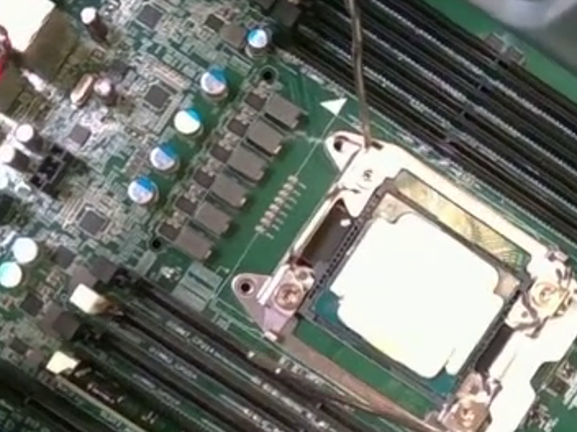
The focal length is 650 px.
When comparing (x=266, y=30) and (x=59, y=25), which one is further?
(x=266, y=30)

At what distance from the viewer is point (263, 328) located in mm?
210

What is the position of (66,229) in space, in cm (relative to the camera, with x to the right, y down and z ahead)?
(-7.3, 0.5, 20.9)

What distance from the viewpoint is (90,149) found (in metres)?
0.21

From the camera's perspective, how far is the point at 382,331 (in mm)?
207

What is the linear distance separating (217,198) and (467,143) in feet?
0.28

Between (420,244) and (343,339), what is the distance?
0.129 ft

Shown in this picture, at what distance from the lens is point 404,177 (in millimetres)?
219

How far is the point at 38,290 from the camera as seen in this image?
0.21 meters

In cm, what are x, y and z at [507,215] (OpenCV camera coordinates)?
(7.3, 0.0, 22.2)

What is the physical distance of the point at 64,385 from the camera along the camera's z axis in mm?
203

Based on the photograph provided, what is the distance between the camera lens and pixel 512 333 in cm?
21.5

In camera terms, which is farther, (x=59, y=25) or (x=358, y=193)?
(x=358, y=193)

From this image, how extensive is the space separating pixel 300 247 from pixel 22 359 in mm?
99

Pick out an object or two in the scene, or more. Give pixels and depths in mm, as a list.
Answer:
- processor socket (413, 295): 208 mm

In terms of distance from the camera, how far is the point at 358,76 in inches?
8.48

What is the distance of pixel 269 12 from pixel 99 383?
0.438 feet

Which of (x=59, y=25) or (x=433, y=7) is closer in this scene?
(x=59, y=25)
